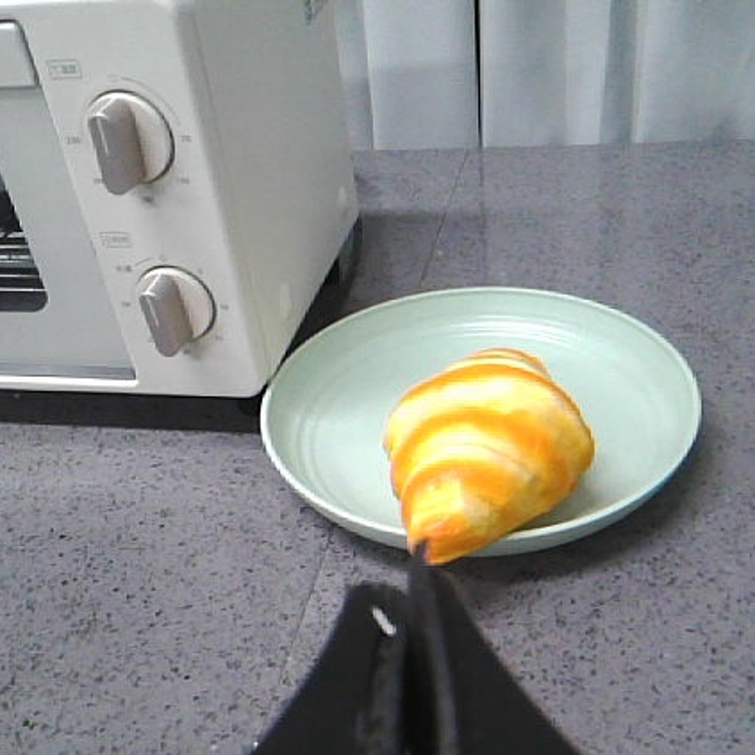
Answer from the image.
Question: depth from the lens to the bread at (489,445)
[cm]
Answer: 31.6cm.

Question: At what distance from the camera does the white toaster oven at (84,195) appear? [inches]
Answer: 14.4in.

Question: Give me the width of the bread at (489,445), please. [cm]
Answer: 7.8cm.

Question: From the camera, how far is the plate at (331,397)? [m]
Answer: 0.435m.

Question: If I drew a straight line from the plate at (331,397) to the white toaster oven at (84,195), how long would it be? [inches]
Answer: 5.7in.

